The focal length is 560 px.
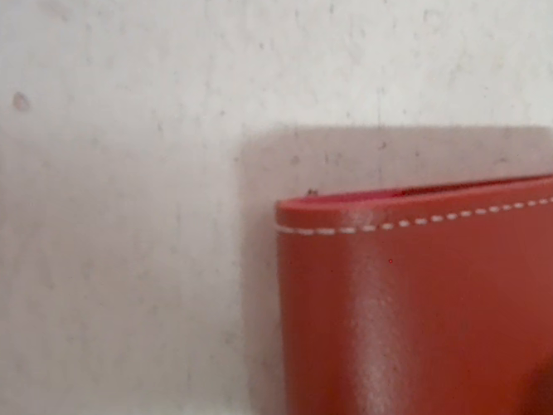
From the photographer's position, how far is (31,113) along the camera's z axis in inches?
3.14

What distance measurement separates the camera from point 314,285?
7.9 centimetres

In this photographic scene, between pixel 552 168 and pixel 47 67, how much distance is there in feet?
0.31

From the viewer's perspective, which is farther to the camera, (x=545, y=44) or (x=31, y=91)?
(x=545, y=44)

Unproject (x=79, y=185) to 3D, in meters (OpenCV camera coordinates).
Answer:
(-0.026, -0.003, 0.082)

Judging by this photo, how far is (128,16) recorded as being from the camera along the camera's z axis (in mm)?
83

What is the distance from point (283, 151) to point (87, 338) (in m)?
0.04

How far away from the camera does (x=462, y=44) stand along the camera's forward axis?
0.330ft

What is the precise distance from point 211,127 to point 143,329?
30mm

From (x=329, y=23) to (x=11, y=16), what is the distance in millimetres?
44

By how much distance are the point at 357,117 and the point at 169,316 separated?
43 mm

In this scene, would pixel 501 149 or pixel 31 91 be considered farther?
pixel 501 149

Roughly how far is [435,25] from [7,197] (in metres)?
0.07

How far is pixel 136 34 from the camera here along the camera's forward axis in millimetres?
83

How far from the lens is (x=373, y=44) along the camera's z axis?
94mm

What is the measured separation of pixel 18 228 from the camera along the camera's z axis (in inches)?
3.15

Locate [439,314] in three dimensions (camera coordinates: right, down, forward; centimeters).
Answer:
(2.6, 1.5, 8.2)

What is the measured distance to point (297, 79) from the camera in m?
0.09

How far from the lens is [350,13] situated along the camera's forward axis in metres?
0.09

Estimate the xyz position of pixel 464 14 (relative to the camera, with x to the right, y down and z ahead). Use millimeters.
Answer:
(35, -33, 100)
